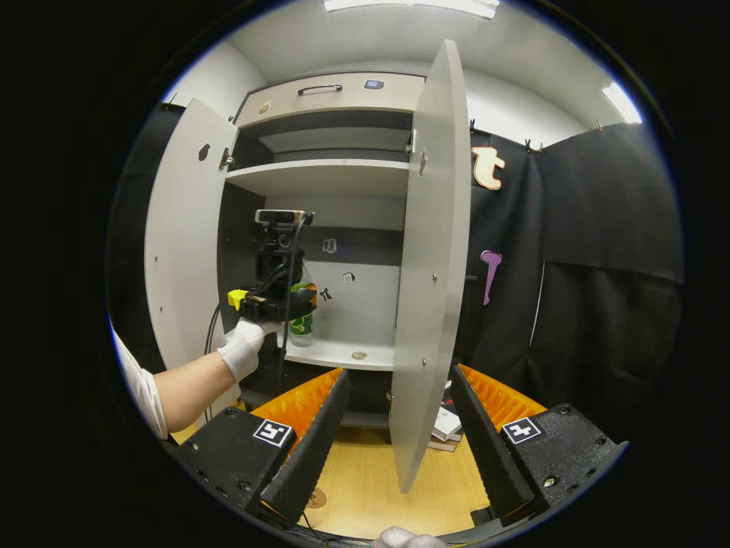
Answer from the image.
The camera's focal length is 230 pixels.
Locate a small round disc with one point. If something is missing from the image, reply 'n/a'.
[359, 355]

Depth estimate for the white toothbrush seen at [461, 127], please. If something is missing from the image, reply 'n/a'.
n/a

